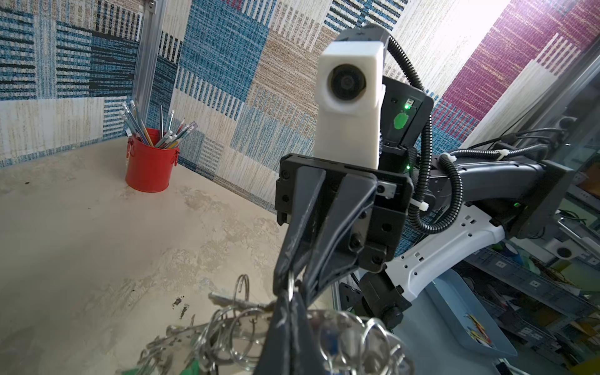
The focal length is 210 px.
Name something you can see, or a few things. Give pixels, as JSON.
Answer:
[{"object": "thin silver ring", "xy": [291, 282]}]

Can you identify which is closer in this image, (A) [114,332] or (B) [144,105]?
(A) [114,332]

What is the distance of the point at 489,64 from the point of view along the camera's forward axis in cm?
52.0

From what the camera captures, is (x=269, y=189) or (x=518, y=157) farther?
(x=269, y=189)

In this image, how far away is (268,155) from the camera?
681mm

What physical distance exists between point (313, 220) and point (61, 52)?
61.9 centimetres

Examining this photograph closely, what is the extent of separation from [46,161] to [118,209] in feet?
0.614

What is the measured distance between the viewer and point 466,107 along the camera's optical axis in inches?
22.13

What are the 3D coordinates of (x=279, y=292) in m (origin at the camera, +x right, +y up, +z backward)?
(-0.004, -0.045, -0.091)

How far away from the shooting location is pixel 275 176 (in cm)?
70.5

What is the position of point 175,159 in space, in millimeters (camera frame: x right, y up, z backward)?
(-279, 49, -521)

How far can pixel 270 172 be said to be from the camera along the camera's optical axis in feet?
2.306

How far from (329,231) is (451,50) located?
645mm

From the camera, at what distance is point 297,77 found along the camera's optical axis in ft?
1.917

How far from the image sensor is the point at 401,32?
1.696ft

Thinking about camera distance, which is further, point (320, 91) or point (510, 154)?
point (510, 154)

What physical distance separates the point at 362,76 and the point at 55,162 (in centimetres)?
63.6

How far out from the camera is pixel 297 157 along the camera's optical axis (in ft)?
0.573
